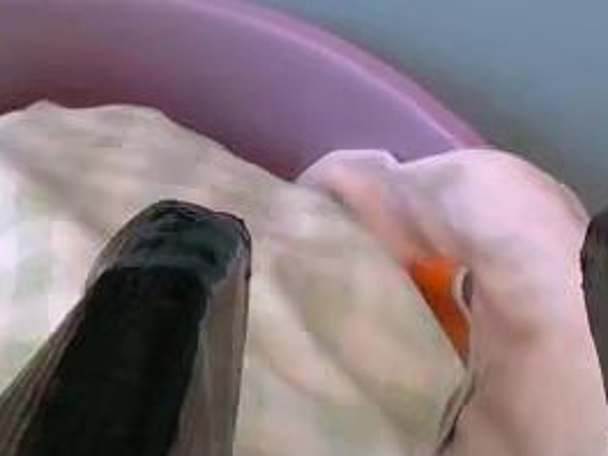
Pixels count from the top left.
### How far does pixel (277, 8) lie from the point of view of this shot in mm? Return JSON.
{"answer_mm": 377}

### In the actual world, pixel (450, 132) is how far from pixel (277, 8) in mm? Return JSON.
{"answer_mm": 109}

### For pixel (259, 447) and pixel (231, 141), which is farther from the camera? Return JSON.
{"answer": "pixel (231, 141)"}

### Which one is more distant from the lens: pixel (263, 454) or pixel (450, 132)? Return JSON.
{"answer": "pixel (450, 132)"}

### Work out how much farther pixel (201, 67) lies from the camera than pixel (143, 406) does. Use mm. Return JSON.
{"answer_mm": 295}

### Any idea how far pixel (201, 67) is from pixel (143, 406) in mm? Return JSON.
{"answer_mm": 305}

### What is the distance between pixel (263, 454) and pixel (231, 141), measured point to point in mm? Return JSON.
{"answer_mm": 185}

